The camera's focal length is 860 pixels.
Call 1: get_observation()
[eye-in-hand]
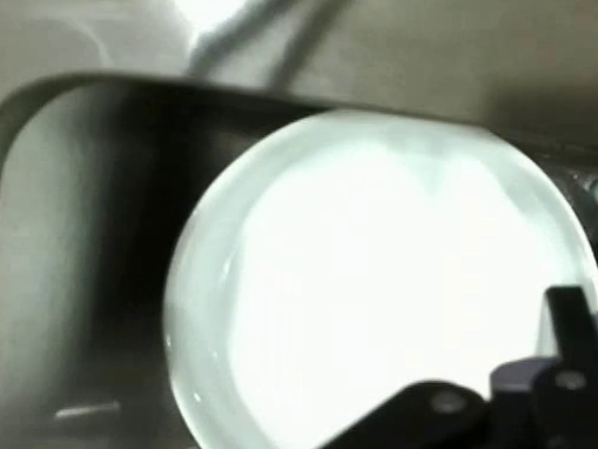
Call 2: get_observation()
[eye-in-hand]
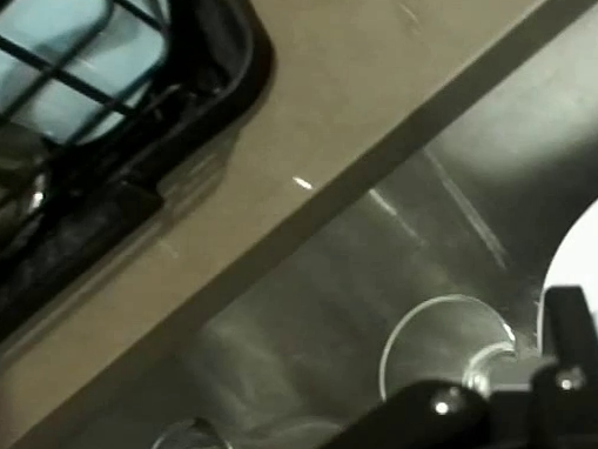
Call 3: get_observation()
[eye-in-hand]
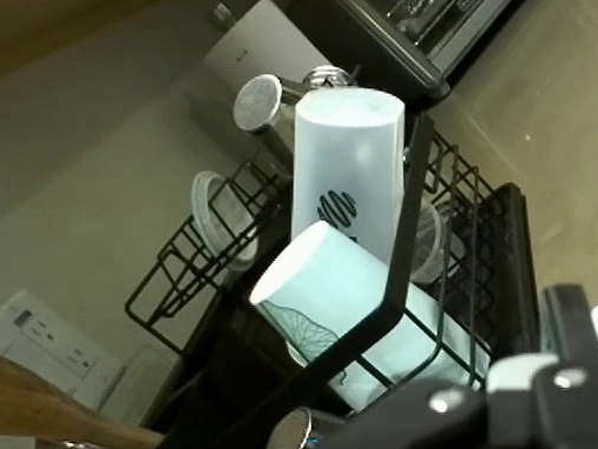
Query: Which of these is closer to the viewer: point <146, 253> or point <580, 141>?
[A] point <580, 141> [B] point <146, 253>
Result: A
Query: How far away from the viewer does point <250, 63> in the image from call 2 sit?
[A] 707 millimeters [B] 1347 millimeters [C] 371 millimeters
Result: C
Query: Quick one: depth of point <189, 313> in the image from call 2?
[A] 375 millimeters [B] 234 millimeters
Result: A
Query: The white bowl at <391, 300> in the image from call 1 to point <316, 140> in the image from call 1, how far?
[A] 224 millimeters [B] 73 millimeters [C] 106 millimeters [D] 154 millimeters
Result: B
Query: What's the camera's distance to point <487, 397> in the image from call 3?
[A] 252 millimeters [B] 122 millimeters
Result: B
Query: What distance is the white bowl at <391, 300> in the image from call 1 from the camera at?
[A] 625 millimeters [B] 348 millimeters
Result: B
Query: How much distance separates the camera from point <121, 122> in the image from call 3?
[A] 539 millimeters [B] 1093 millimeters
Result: B
